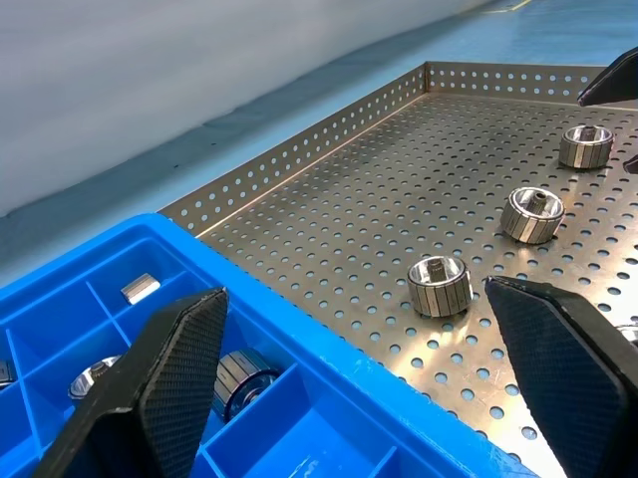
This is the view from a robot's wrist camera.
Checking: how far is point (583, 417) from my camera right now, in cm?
6.7 cm.

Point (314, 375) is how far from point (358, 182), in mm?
247 mm.

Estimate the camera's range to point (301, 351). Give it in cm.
16.6 cm.

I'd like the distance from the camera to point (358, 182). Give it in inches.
15.1 in.

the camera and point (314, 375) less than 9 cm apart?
Nope.

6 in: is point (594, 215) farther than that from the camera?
Yep.

